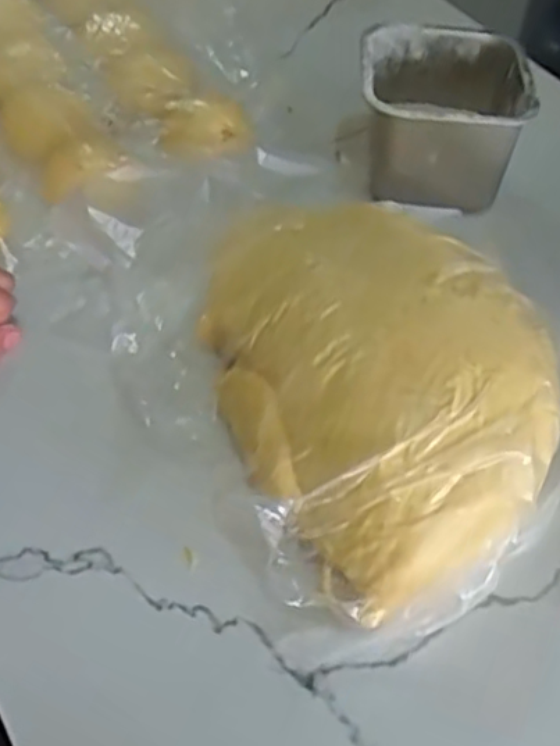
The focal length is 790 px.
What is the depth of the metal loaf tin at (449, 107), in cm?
57.7
